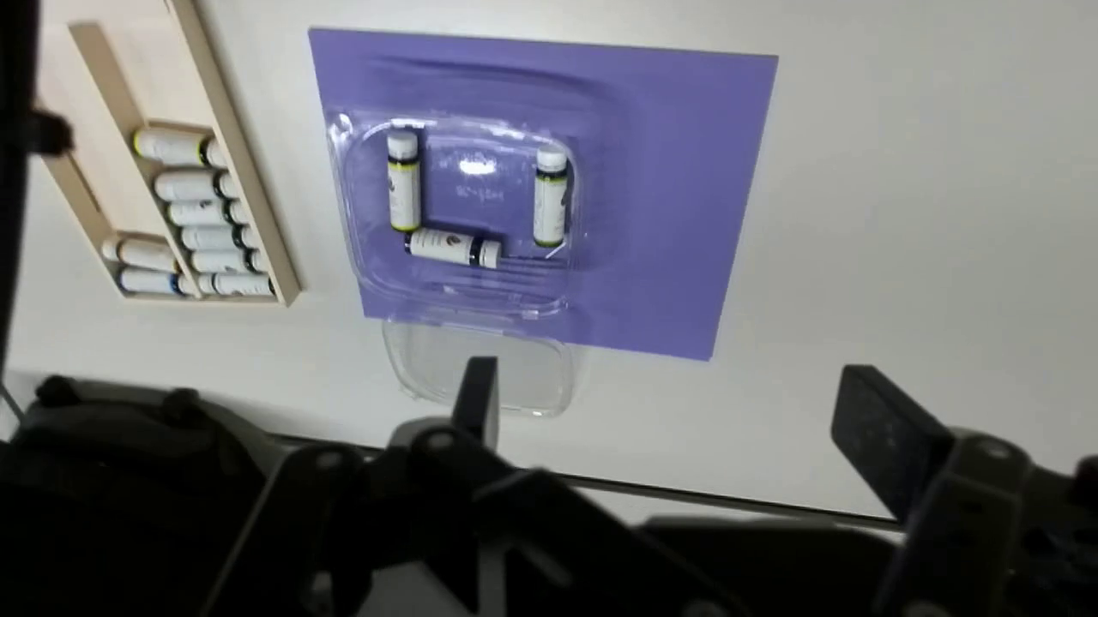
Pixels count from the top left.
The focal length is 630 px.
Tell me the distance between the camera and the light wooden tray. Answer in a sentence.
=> Measured from the camera, the light wooden tray is 49.2 centimeters away.
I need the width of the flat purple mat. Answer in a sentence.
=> The real width of the flat purple mat is roughly 33.0 centimeters.
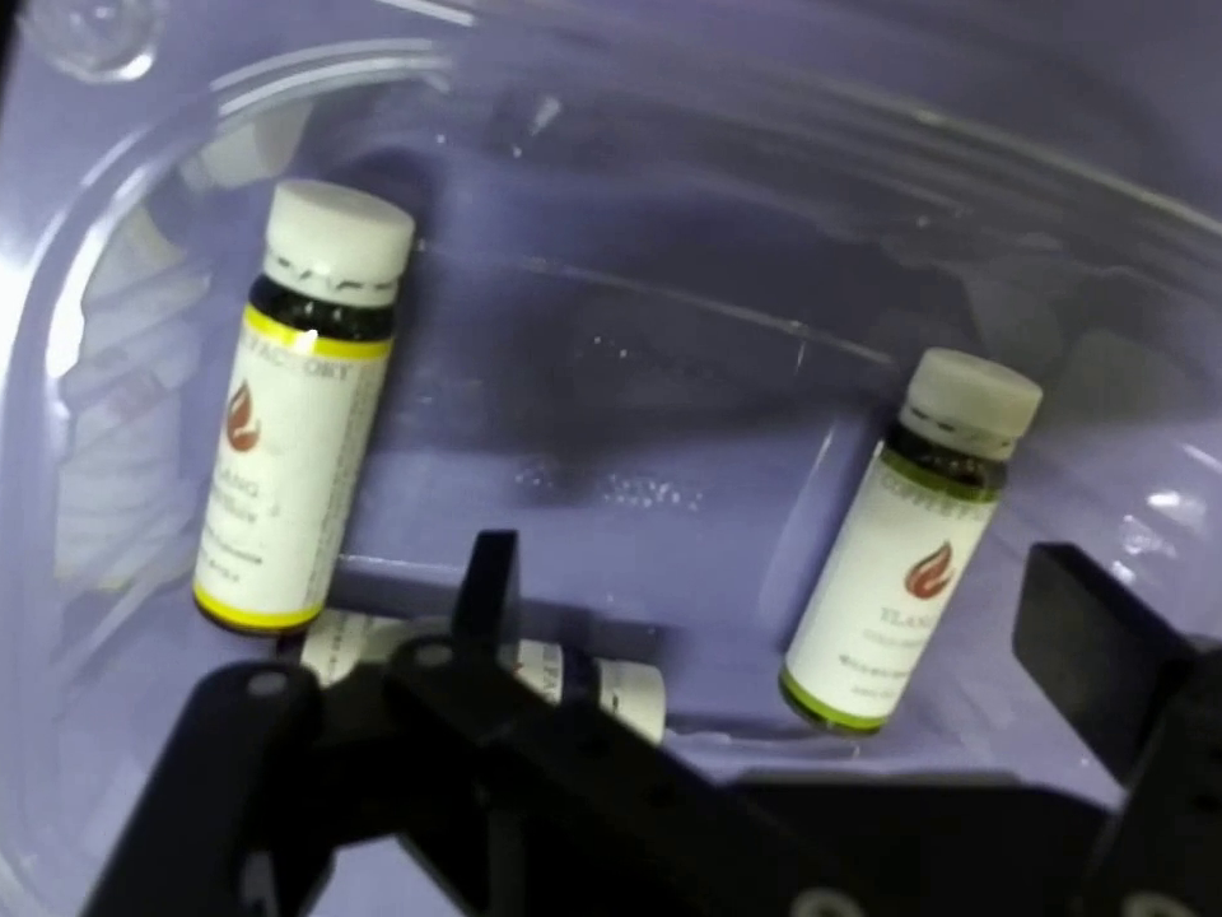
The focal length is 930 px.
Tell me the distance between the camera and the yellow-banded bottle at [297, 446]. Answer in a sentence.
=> Measured from the camera, the yellow-banded bottle at [297, 446] is 15.8 centimeters away.
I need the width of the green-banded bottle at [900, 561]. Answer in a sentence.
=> The real width of the green-banded bottle at [900, 561] is roughly 2.4 centimeters.
